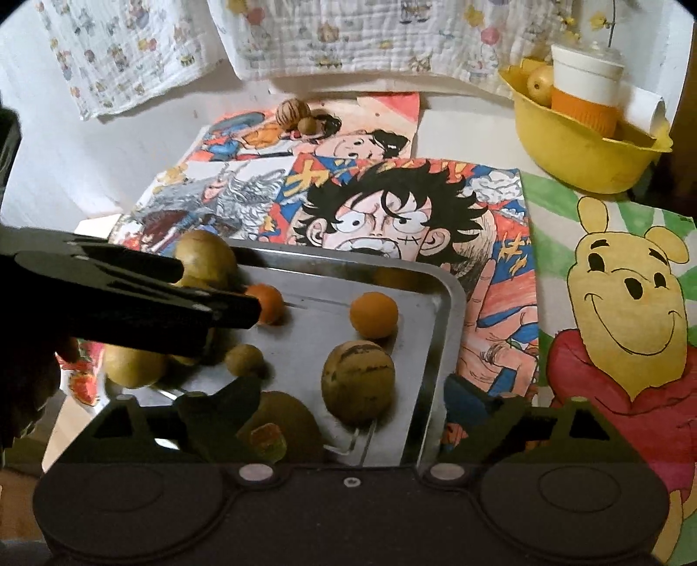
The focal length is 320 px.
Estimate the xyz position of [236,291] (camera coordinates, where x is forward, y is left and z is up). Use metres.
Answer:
(0.291, 0.109, 0.008)

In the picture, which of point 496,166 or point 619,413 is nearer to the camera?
point 619,413

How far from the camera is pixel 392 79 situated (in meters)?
0.391

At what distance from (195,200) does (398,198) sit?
26.8 cm

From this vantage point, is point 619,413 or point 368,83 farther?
point 368,83

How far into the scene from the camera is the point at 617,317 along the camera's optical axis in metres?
0.215

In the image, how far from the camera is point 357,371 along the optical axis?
18.8 cm

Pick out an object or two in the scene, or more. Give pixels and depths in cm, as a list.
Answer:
- white-and-orange cup (583, 86): 20.9 cm
- steel tray (440, 304): 24.9 cm
- yellow bear (627, 304): 21.8 cm
- striped round fruit (358, 382): 18.7 cm
- yellow bowl (579, 161): 25.0 cm

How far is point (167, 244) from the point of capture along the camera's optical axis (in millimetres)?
344

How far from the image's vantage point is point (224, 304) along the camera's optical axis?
15.0cm

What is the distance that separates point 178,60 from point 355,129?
0.347 m

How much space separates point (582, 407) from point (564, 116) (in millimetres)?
261

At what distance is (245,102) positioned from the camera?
49.1 centimetres

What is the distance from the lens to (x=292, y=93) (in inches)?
17.09

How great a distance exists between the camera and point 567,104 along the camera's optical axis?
23.9 centimetres

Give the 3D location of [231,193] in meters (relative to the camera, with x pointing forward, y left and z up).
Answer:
(0.378, 0.154, 0.135)

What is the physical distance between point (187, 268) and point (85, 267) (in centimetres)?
17.3

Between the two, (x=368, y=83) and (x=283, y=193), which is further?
(x=368, y=83)
